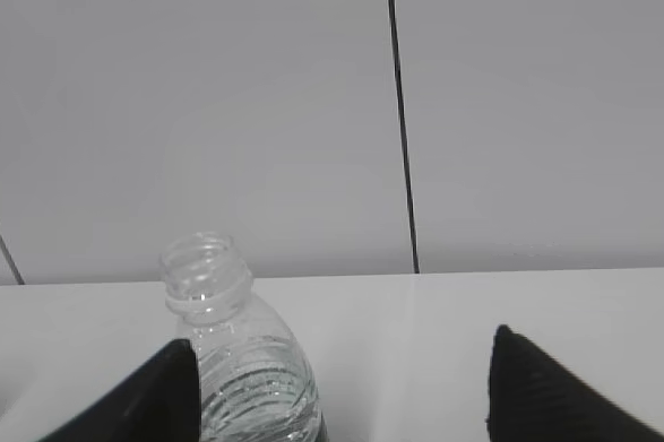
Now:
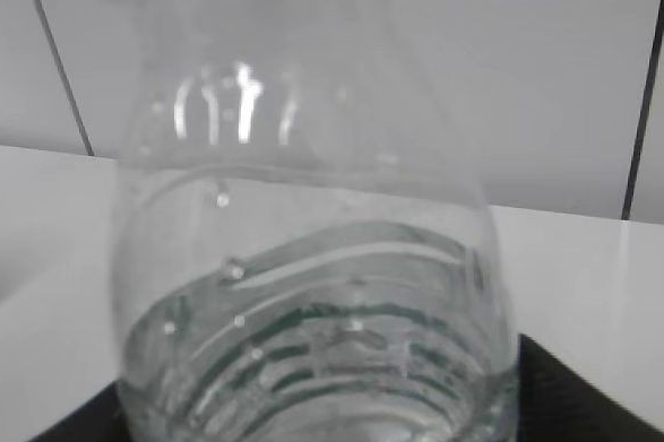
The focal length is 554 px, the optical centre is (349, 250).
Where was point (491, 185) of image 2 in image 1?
[341, 262]
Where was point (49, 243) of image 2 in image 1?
[28, 359]
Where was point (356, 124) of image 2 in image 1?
[244, 235]
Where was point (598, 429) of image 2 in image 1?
on the gripper
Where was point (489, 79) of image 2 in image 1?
[325, 200]
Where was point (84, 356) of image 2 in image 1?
hidden
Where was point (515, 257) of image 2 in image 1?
[358, 310]
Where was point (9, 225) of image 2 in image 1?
out of view
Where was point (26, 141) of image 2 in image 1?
out of view
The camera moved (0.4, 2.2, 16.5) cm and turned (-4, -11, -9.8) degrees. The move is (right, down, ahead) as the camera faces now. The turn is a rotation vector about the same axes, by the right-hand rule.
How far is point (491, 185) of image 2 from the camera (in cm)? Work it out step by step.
Same point in image 1: (341, 262)
Lens distortion: small
Without the rotation = (341, 262) rotated by (4, 11, 9.8) degrees = (449, 231)
Shift in y = 231 - 185 = 46 px
Pixels from centre = 231 - 250 = -19 px
Depth = (focal length * move down - pixels from centre * move ahead) / shift = (554 * 2.2 - (-19) * 16.5) / 46 = (1218.8 - (-313.5)) / 46 = 1532.3 / 46 = 33.3 cm
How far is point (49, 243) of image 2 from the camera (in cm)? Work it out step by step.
Same point in image 1: (28, 359)
Lens distortion: small
Without the rotation = (28, 359) rotated by (4, 11, 9.8) degrees = (150, 270)
Shift in x = 150 - 49 = 101 px
Pixels from centre = 150 - 349 = -199 px
Depth = (focal length * move right - pixels from centre * move ahead) / shift = (554 * 0.4 - (-199) * 16.5) / 101 = (221.6 - (-3283.5)) / 101 = 3505.1 / 101 = 34.7 cm
